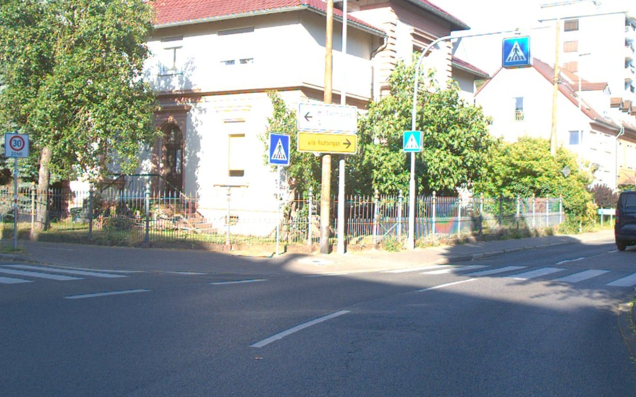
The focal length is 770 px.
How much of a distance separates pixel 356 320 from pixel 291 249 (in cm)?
1097

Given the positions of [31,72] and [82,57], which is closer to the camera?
[82,57]

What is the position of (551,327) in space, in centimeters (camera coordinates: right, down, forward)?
(290, 153, 960)

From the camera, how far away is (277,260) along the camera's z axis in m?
19.7

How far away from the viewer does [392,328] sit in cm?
936

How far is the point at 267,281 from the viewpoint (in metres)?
15.2

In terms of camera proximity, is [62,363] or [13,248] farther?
[13,248]

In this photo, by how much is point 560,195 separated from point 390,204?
52.8 feet

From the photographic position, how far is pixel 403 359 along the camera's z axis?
7457 mm

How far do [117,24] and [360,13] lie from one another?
10716 millimetres

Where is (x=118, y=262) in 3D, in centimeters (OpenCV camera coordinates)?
(-486, 148, 1897)

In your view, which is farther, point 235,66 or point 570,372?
point 235,66

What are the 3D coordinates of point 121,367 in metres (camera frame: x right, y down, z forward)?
(-1.73, 1.42, 6.88)

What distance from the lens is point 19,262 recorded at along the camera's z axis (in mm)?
18589

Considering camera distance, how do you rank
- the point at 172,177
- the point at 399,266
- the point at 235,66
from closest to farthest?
the point at 399,266 < the point at 235,66 < the point at 172,177

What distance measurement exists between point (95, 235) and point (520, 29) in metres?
14.5

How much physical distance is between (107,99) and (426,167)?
10305 mm

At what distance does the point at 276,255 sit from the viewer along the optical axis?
2029 cm

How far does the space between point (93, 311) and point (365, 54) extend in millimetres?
20097

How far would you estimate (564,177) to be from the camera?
3788cm

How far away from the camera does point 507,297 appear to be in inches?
494

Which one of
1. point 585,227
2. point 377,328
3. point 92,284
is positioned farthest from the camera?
point 585,227

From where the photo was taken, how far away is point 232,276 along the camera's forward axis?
55.2 ft
